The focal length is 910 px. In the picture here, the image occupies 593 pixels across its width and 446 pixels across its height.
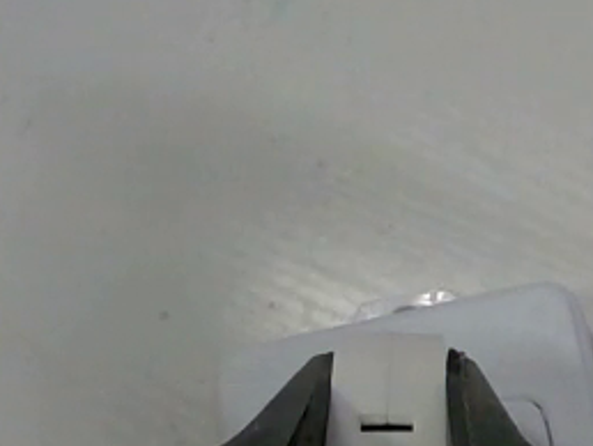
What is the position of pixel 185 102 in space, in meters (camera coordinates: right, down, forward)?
(-0.030, -0.033, 0.256)

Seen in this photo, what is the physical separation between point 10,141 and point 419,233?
0.127 metres

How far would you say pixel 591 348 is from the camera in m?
0.180

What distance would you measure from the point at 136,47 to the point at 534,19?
0.114 metres

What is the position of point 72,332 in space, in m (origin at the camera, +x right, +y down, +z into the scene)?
(-0.057, 0.028, 0.242)

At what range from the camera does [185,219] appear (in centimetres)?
24.2

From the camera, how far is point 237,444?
0.105m

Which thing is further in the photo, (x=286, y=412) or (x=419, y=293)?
(x=419, y=293)

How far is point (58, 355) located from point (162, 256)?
37 mm

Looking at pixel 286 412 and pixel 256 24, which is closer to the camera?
pixel 286 412

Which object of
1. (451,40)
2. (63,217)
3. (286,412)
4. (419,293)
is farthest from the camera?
(63,217)

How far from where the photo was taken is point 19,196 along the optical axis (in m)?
0.265

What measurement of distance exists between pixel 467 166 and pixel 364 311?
4.3 centimetres

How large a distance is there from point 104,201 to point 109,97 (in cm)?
3.2

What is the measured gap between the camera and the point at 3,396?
242mm

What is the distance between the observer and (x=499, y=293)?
7.38 inches

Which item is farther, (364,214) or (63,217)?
(63,217)

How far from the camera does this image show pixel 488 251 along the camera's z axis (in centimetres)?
20.9

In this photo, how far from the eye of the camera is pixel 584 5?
0.223m

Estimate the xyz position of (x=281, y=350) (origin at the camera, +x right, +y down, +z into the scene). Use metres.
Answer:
(-0.003, 0.028, 0.196)

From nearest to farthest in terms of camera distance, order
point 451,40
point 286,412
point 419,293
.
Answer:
1. point 286,412
2. point 419,293
3. point 451,40

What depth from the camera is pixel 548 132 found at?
21.4 cm

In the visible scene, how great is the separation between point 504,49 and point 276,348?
0.314ft
